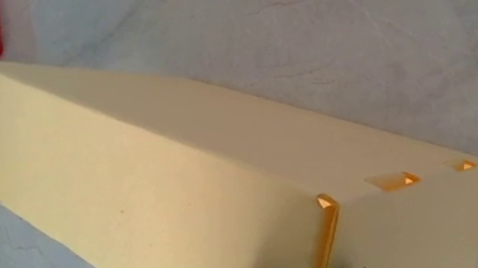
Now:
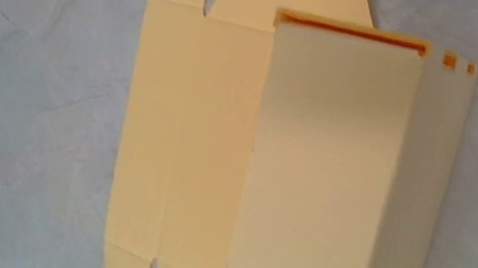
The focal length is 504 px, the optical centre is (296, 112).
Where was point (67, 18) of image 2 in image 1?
out of view
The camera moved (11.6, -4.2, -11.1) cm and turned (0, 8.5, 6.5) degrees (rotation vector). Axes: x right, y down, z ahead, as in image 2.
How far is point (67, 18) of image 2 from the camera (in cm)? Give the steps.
Match in image 1: out of view, so can't triangulate
Depth ≈ 31.6 cm
